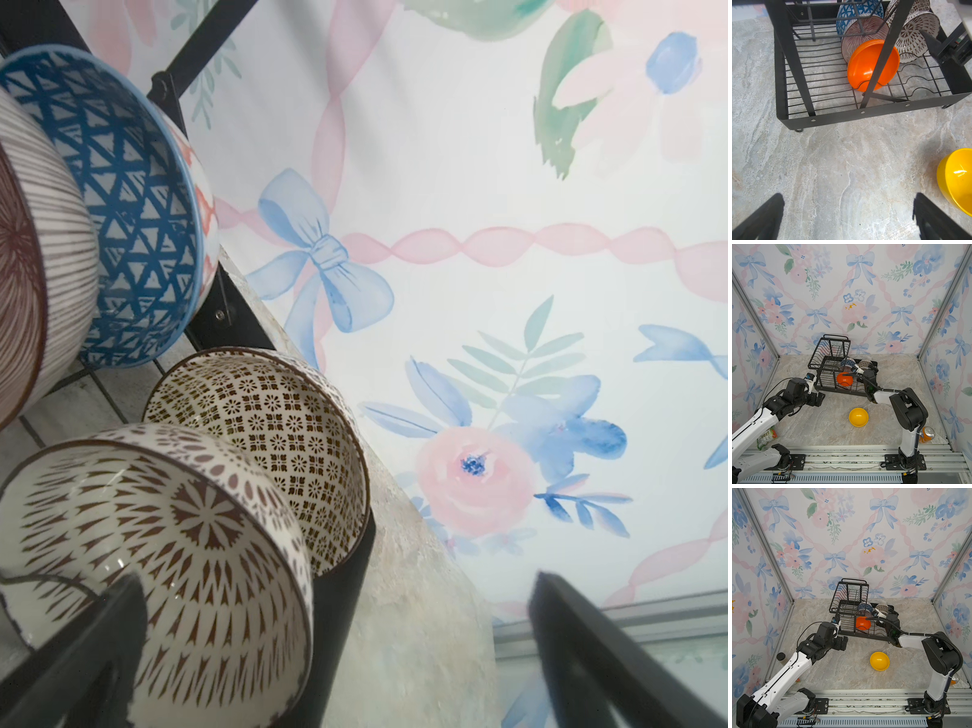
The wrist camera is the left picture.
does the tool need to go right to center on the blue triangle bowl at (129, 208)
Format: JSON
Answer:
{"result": false}
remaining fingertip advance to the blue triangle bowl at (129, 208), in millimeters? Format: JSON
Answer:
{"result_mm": 166}
